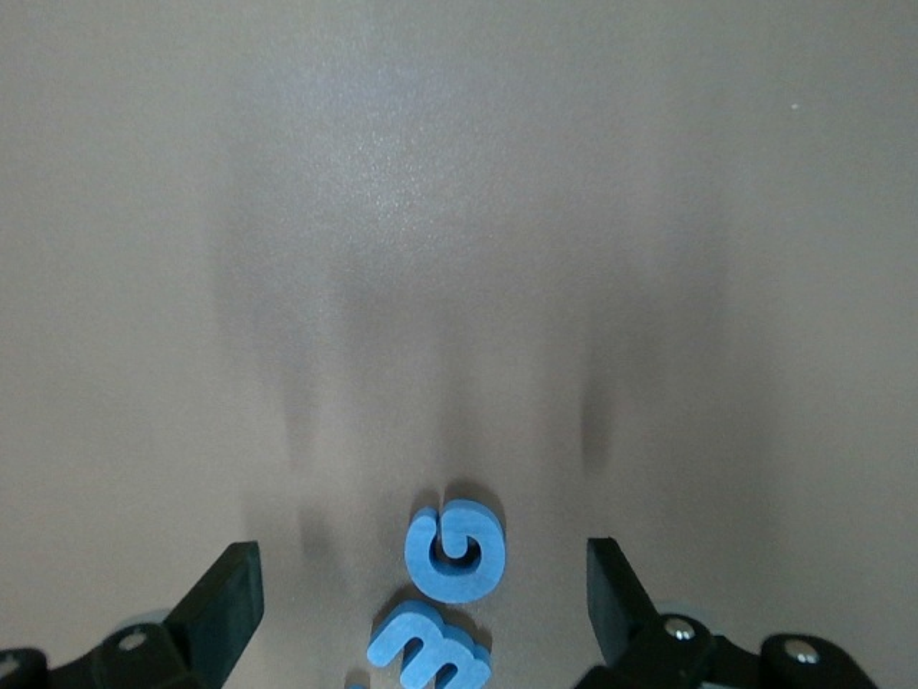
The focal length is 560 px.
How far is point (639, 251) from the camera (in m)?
0.167
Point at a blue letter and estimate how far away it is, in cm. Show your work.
Pixel: (448, 582)
Opposite edges: (446, 506), (465, 602)
Size in the image = √((465 - 446)² + (602 - 506)²) = 98 px
Real size ≈ 3.2 cm
Distance from the camera = focal length · real size / size in the image = 560 · 3.2 / 98 = 18.3 cm
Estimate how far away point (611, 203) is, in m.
0.165
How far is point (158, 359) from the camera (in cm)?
17.5
